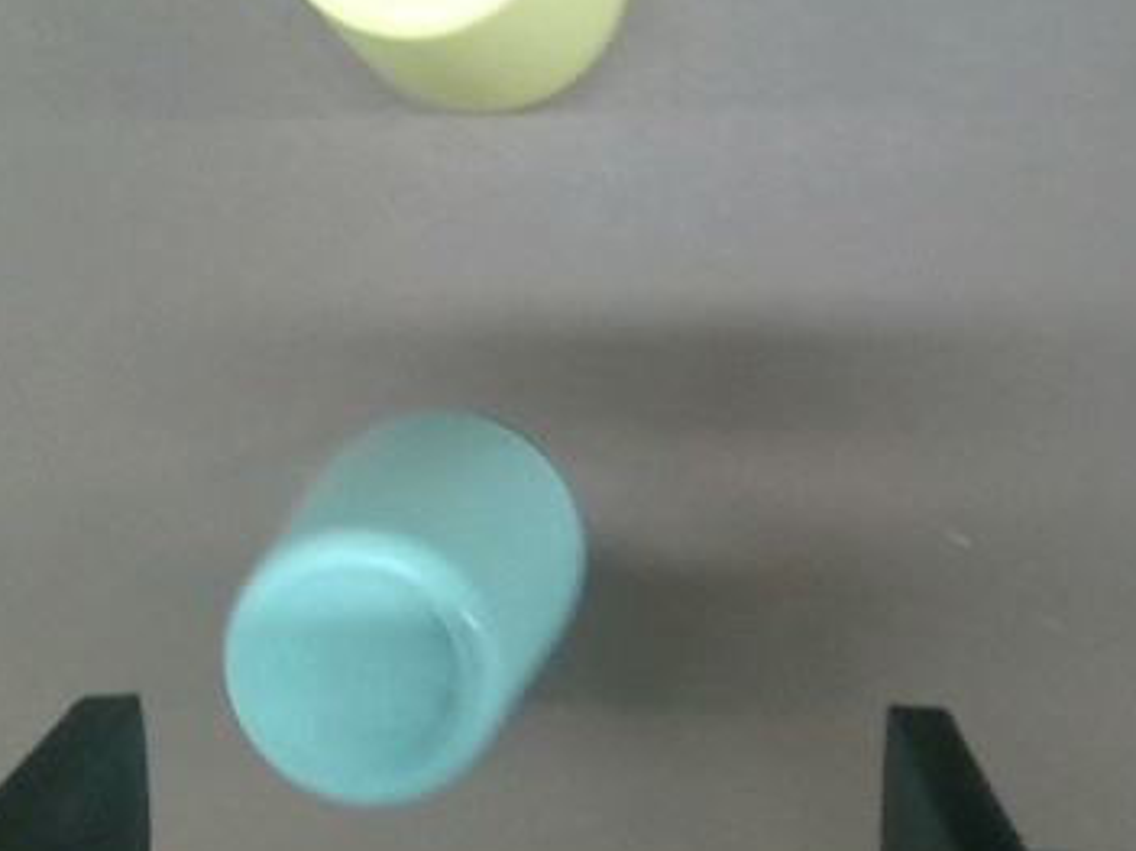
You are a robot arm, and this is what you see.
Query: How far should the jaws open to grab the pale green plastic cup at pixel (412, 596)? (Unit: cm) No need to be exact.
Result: roughly 6 centimetres
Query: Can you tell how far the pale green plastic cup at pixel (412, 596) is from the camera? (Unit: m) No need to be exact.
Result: roughly 0.25 metres
